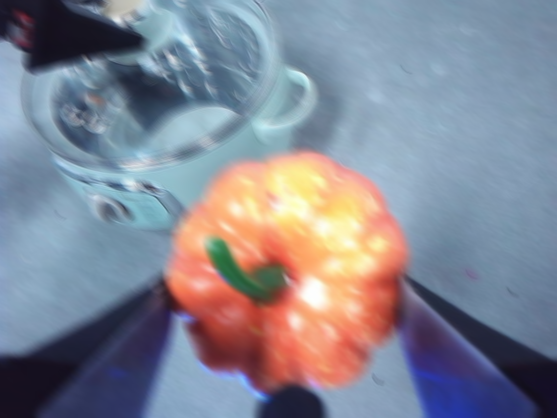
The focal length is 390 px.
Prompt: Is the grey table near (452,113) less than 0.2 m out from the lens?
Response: no

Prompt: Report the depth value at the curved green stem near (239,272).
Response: about 0.099 m

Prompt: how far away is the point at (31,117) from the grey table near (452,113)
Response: about 0.445 m

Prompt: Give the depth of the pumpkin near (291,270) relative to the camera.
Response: about 0.109 m

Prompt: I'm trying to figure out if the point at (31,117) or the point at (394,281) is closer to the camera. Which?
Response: the point at (394,281)

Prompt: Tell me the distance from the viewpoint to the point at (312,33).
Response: about 0.572 m

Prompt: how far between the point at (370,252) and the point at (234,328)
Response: about 0.040 m

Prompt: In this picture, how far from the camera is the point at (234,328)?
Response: about 0.091 m

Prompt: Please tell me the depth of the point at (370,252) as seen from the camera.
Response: about 0.104 m

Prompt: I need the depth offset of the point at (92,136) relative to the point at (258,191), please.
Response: about 0.318 m

